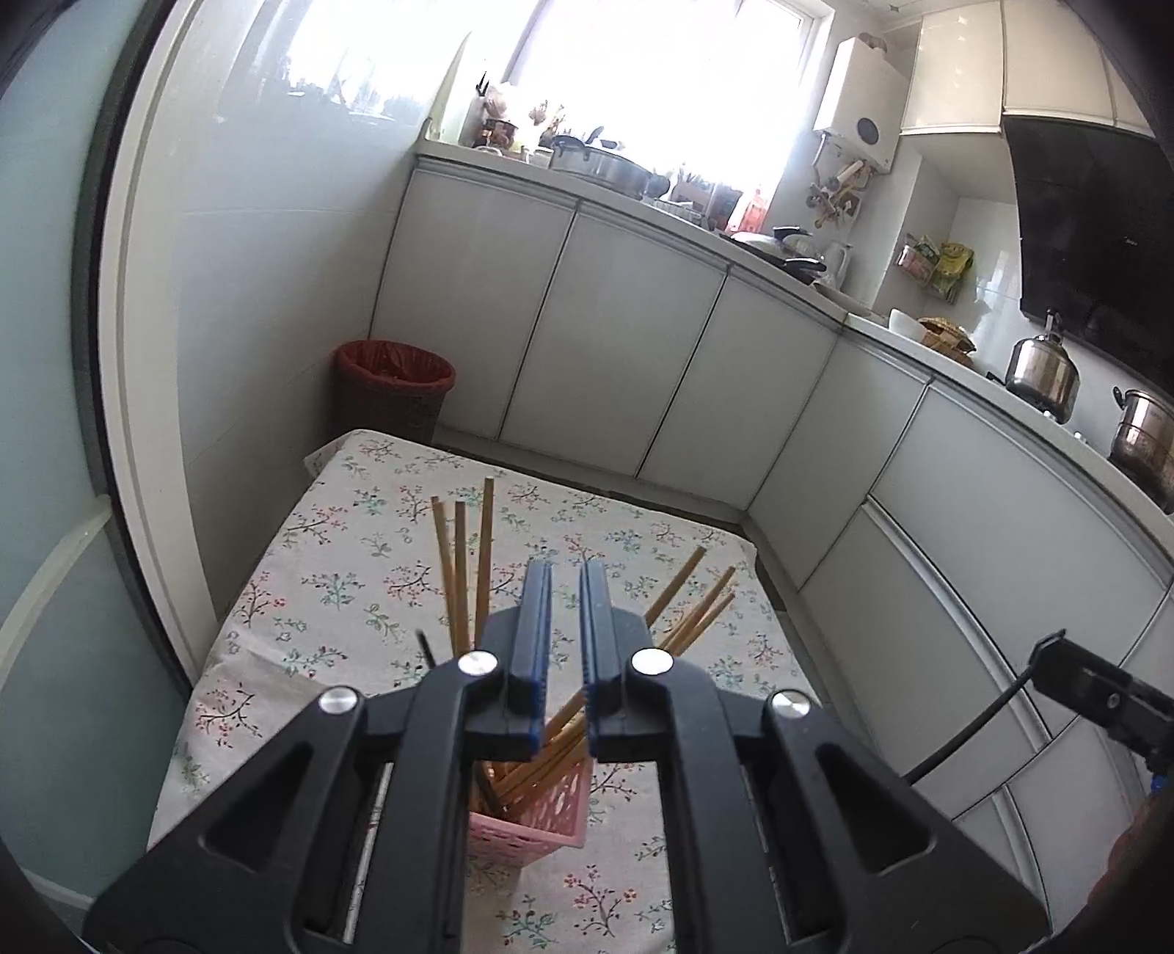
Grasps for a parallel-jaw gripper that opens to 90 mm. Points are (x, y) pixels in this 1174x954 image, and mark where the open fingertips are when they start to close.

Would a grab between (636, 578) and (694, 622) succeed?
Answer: Yes

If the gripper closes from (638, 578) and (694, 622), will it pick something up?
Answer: Yes

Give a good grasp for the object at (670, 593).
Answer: [[643, 583], [688, 613]]

